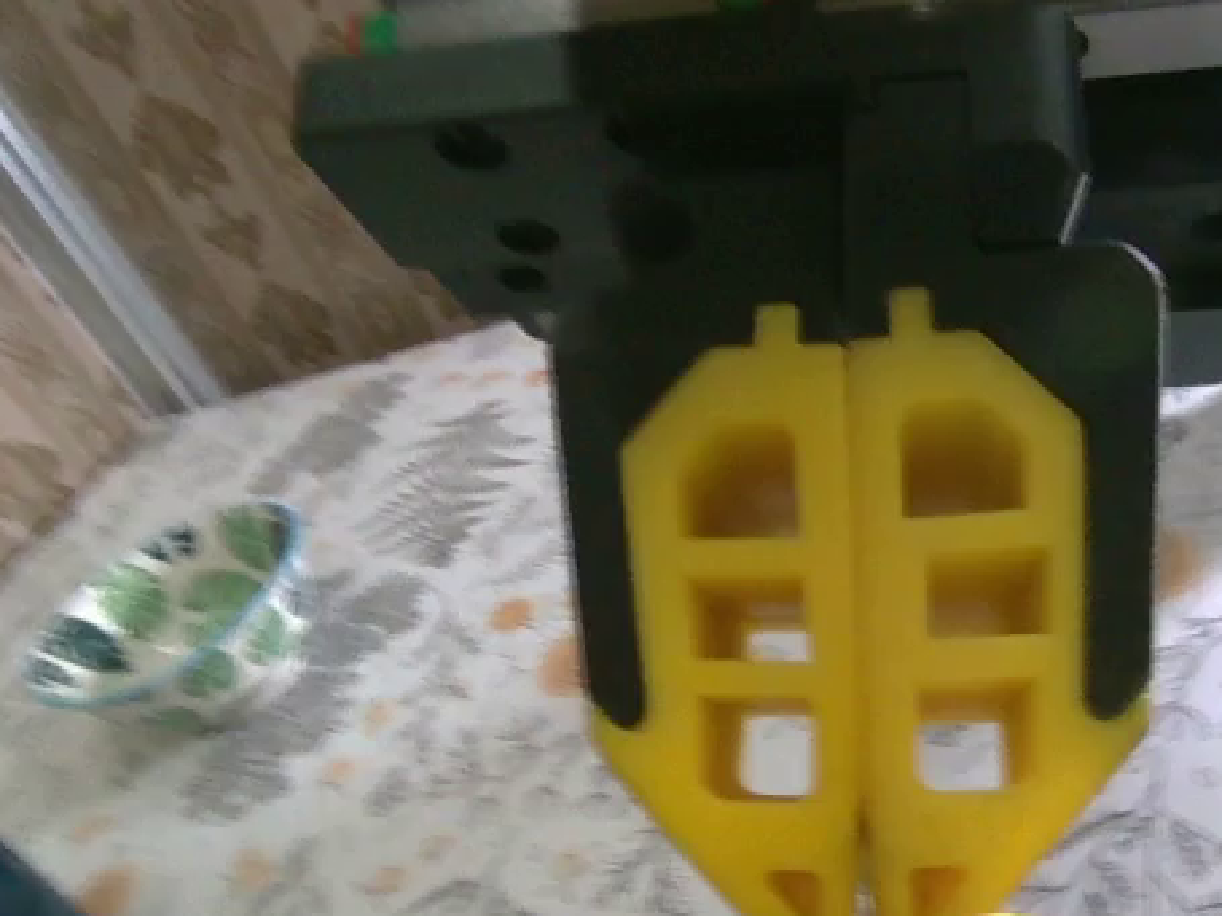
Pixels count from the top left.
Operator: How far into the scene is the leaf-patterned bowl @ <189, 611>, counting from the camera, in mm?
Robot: around 482 mm
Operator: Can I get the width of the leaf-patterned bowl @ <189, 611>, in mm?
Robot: around 109 mm
